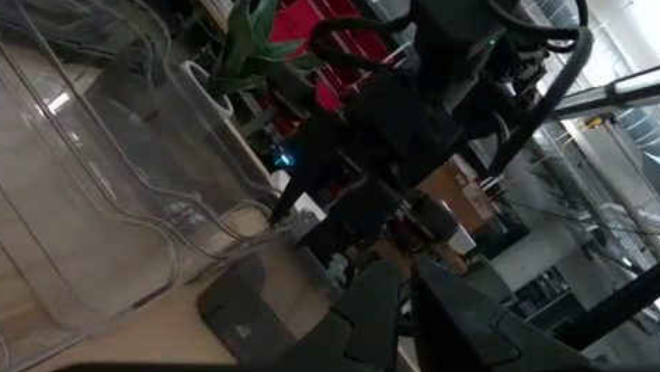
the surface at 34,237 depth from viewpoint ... 350 millimetres
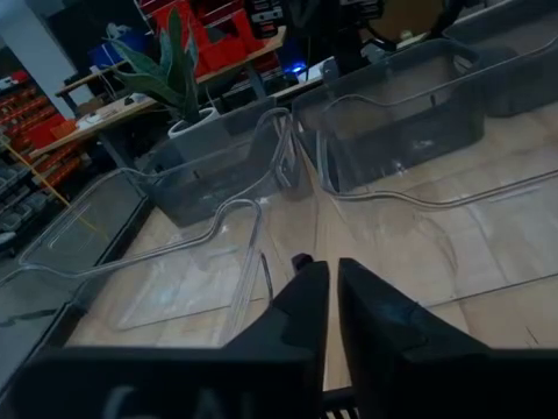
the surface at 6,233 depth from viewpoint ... 3542 millimetres
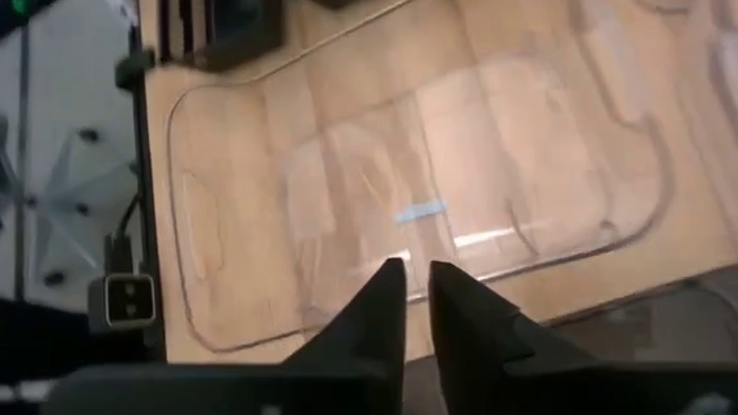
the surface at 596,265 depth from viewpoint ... 253 millimetres
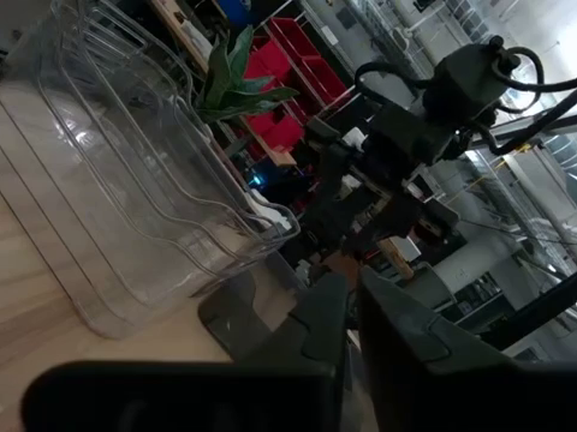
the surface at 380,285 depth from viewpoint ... 89 millimetres
